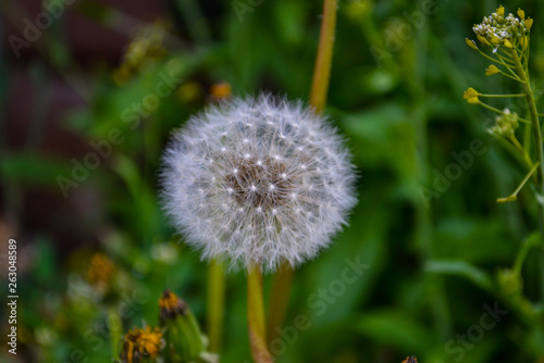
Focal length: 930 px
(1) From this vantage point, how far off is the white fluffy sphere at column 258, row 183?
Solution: 20.2 centimetres
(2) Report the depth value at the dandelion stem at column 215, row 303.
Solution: 26.5 centimetres
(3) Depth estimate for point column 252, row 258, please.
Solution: 19.8 centimetres
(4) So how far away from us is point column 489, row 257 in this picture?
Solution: 26.9 centimetres
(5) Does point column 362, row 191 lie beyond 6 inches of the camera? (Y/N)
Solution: Y
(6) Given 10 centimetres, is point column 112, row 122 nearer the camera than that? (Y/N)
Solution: N
